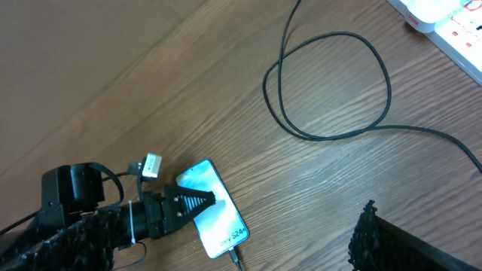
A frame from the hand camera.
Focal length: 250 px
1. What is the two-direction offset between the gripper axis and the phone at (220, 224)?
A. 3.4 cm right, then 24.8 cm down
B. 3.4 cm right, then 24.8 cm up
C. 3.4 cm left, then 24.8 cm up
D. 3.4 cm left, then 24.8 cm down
D.
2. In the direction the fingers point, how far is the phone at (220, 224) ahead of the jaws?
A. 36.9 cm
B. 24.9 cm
B.
